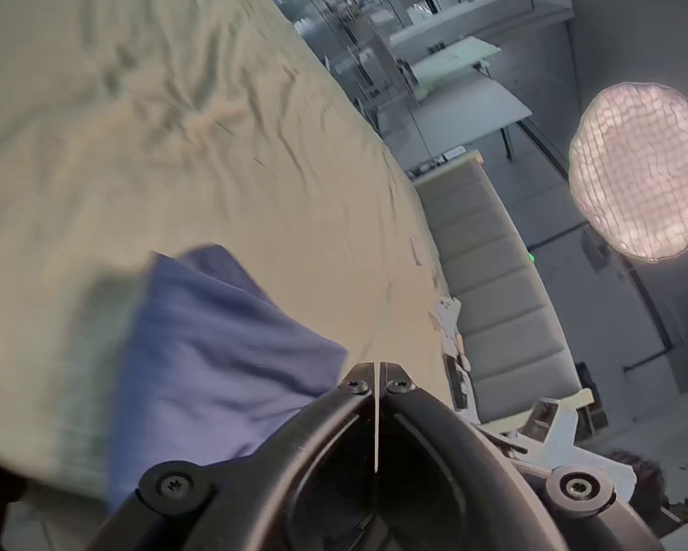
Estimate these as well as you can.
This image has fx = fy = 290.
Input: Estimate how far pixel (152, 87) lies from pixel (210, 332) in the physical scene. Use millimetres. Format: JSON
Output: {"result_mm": 252}
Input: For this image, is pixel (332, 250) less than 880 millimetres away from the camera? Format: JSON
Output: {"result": true}
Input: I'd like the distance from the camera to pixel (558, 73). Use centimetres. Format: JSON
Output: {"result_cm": 487.5}
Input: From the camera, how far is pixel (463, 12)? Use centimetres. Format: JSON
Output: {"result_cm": 371.2}
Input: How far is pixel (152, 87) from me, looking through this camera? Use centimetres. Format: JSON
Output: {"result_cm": 22.0}
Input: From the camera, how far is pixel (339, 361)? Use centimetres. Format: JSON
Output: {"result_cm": 34.8}
